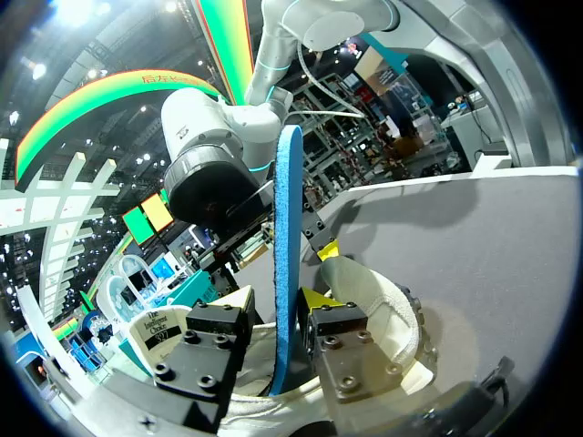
[INFO] measured depth of the spot at pixel column 248, row 282: 2.2 ft
[INFO] measured depth of the spot at pixel column 168, row 297: 2.0 ft
[INFO] measured depth of the spot at pixel column 157, row 192: 19.6 ft
[INFO] measured depth of the spot at pixel column 308, row 182: 7.4 ft
[INFO] measured depth of the spot at pixel column 259, row 263: 2.6 ft
